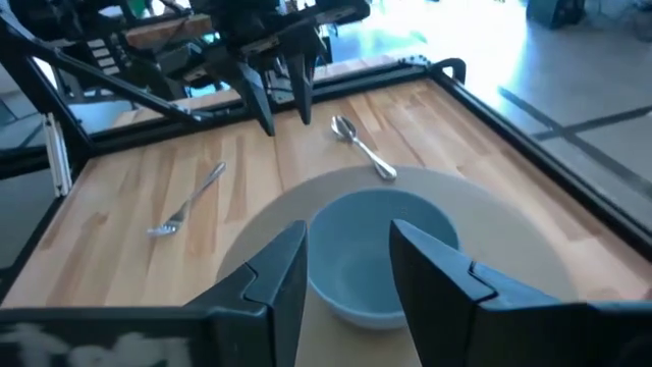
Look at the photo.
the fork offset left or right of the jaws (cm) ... left 23
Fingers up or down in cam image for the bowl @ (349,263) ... down
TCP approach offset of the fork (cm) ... 32
